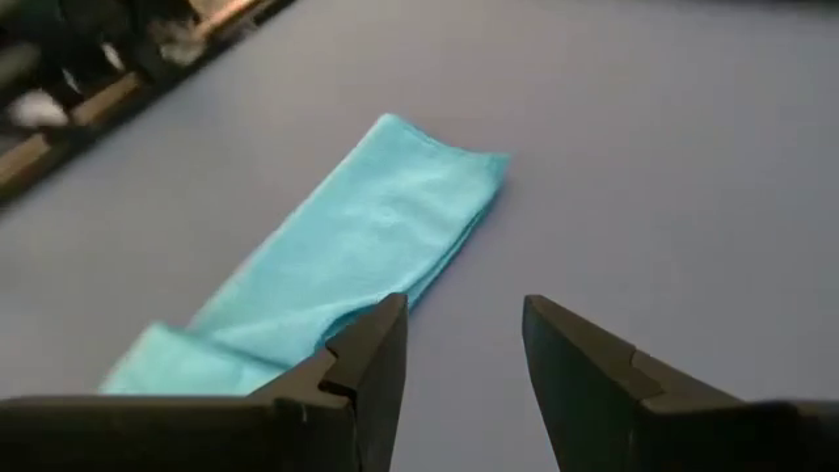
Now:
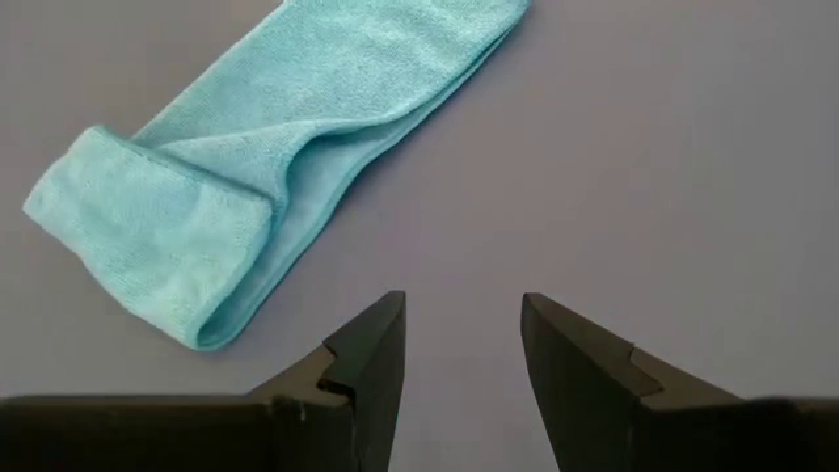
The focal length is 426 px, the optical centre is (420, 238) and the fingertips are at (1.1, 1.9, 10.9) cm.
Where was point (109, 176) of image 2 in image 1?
[167, 369]
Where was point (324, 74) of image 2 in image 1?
[341, 257]
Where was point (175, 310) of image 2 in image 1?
out of view
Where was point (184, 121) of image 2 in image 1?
[228, 309]
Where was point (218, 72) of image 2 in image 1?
[255, 266]
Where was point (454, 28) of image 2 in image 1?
[442, 210]
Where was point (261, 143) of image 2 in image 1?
[293, 326]
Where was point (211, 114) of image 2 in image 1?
[250, 302]
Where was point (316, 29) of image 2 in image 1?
[331, 220]
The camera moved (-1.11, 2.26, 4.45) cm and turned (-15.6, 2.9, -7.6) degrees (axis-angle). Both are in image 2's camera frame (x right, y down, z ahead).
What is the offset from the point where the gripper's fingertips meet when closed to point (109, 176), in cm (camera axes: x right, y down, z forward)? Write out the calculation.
Same point in image 1: (167, 369)
Lens distortion: small
With the camera's turn undone = (167, 369) rotated by (15.6, -2.9, 7.6) degrees = (139, 216)
Parallax in y = 216 - 176 = 40 px
Pixels from centre = 216 - 238 = -22 px
Depth = (focal length * move down - pixels from centre * move ahead) / parallax = (426 * 2.26 - (-22) * 4.45) / 40 = (962.76 - (-97.9)) / 40 = 1060.66 / 40 = 26.5 cm
Right of the camera ~ -19.6 cm
Down from the camera ~ -3.9 cm
From the fingertips = (right, down, depth) - fingertips = (-19.6, -3.9, 26.5) - (1.1, 1.9, 10.9) = (-20.7, -5.8, 15.6) cm
Would closing now pinch that exact spot? no
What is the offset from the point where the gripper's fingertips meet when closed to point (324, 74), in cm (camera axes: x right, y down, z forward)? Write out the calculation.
Same point in image 1: (341, 257)
Lens distortion: small
With the camera's turn undone = (341, 257) rotated by (15.6, -2.9, 7.6) degrees = (322, 126)
Parallax in y = 126 - 74 = 52 px
Pixels from centre = 126 - 238 = -112 px
Depth = (focal length * move down - pixels from centre * move ahead) / parallax = (426 * 2.26 - (-112) * 4.45) / 52 = (962.76 - (-498.4)) / 52 = 1461.16 / 52 = 28.1 cm
Right of the camera = (x - centre x) * depth / focal length = (324 - 420) * 28.1 / 426 = -6.3 cm
Down from the camera = (y - centre y) * depth / focal length = (74 - 238) * 28.1 / 426 = -10.8 cm
From the fingertips = (right, down, depth) - fingertips = (-6.3, -10.8, 28.1) - (1.1, 1.9, 10.9) = (-7.4, -12.7, 17.2) cm
Would closing now pinch that exact spot? no
